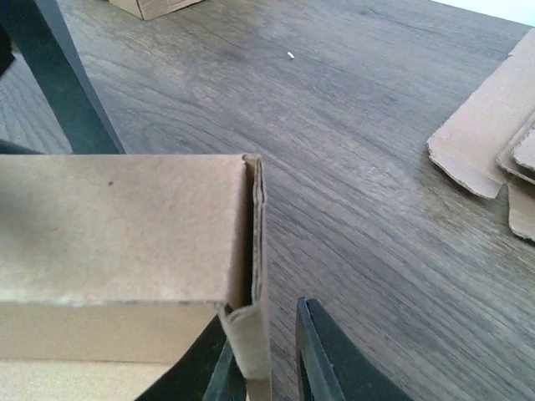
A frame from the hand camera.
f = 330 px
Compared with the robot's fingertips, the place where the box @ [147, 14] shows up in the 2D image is higher.
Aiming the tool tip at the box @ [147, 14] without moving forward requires 160 mm left and 112 mm up.
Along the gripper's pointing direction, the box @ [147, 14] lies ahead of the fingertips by 404 mm.
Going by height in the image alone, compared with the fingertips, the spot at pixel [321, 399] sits lower.
